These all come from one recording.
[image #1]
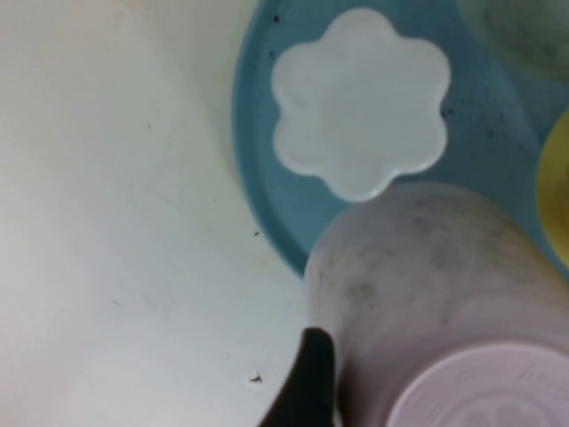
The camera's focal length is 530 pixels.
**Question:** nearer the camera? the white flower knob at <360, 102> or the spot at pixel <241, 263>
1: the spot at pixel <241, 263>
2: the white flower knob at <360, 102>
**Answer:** 2

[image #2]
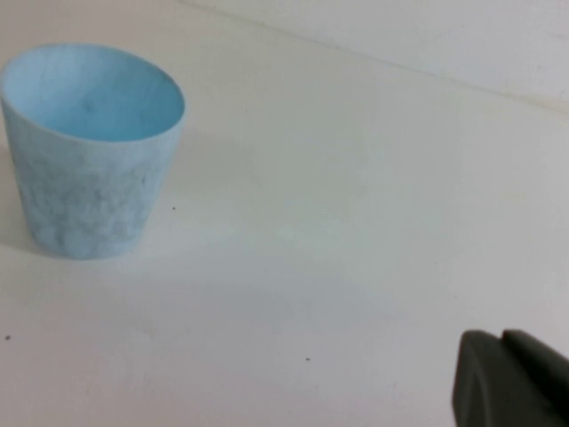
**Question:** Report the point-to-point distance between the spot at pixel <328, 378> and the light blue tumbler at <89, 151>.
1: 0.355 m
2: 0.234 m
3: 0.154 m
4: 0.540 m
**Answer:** 3

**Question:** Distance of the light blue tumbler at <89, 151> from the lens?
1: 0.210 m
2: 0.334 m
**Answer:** 1

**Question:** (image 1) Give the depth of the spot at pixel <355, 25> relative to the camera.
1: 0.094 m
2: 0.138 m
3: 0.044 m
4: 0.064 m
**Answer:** 1

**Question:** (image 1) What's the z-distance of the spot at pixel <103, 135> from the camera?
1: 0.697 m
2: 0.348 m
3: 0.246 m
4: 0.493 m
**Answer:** 3

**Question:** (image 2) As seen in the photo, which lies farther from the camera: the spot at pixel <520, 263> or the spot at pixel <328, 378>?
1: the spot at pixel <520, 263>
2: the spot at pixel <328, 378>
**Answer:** 1

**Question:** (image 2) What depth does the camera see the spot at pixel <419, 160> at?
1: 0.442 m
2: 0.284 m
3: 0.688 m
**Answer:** 1

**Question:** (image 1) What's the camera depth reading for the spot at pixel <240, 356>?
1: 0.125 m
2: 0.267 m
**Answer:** 2

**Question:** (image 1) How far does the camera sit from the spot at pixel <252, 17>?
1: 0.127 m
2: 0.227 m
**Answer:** 2

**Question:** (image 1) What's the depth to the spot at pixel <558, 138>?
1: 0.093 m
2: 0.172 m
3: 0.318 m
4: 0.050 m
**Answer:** 2

